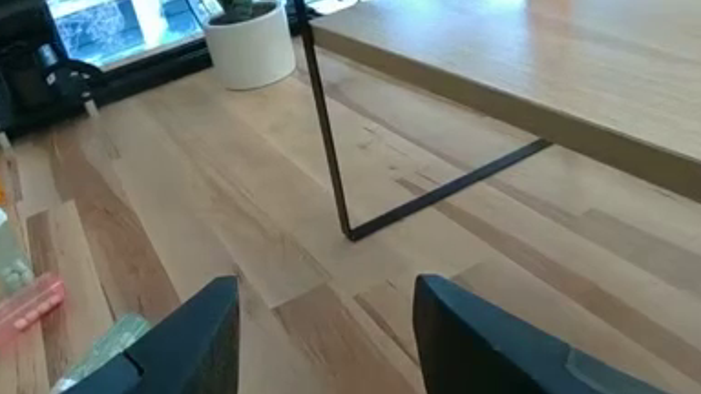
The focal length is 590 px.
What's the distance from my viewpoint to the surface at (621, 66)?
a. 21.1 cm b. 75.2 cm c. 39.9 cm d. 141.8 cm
a. 21.1 cm
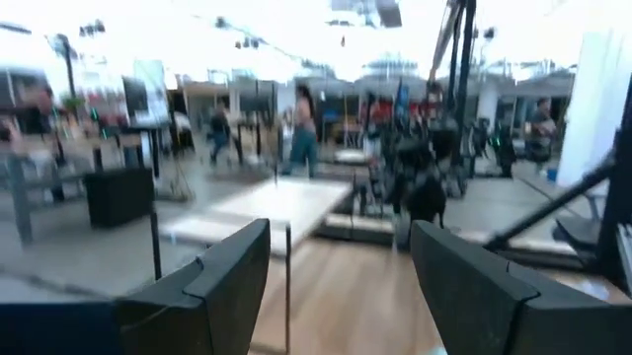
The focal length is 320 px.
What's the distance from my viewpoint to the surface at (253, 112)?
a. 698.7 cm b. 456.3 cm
b. 456.3 cm
